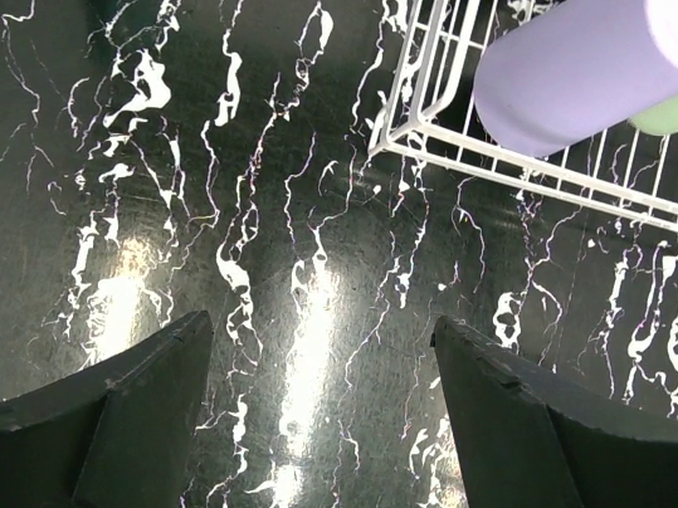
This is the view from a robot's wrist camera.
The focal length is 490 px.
Prompt: distance camera the spot at pixel (267,498)
Response: 0.356 m

Prompt: How far is it from the spot at pixel (191,53) over to the spot at pixel (79,243)?
Response: 0.150 m

Prompt: From the camera, how far is the spot at pixel (583,44)?
Response: 0.245 m

Prompt: Relative to the camera, is the spot at pixel (536,176) nearer than the spot at pixel (79,243)? Return a boolean.
Response: false

Prompt: Distance of the spot at pixel (1,108) from the lens?
Response: 0.313 m

Prompt: What's the camera's distance to the spot at pixel (191,53)?
Response: 0.337 m

Prompt: Can you tell how far the spot at pixel (286,68) is from the camera?
Response: 0.351 m

